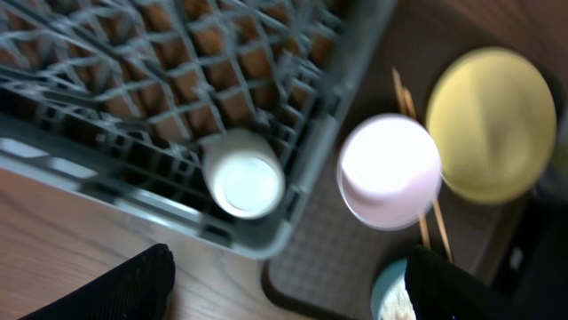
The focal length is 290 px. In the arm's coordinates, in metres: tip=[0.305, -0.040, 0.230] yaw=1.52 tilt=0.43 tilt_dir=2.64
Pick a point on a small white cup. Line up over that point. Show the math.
Small white cup: at (243, 174)
Going straight down, the gripper lands at: (250, 191)
Error right in the picture: about -0.006 m
Error up in the picture: about 0.014 m
Picture right, in the arm's axes = (cos(yaw), sin(yaw)) = (cos(1.52), sin(1.52)) = (0.051, 0.999)
Picture up, in the arm's axes = (-sin(yaw), cos(yaw)) = (-0.999, 0.051)
Move = error right * picture right + error up * picture up = -0.006 * (0.051, 0.999) + 0.014 * (-0.999, 0.051) = (-0.014, -0.005) m
New position = tip + move = (0.305, -0.040) + (-0.014, -0.005) = (0.291, -0.045) m
Length of the move = sqrt((-0.014)^2 + (-0.005)^2) = 0.015 m
Lined up before the move (within 0.02 m)? 0.015 < 0.02, so yes
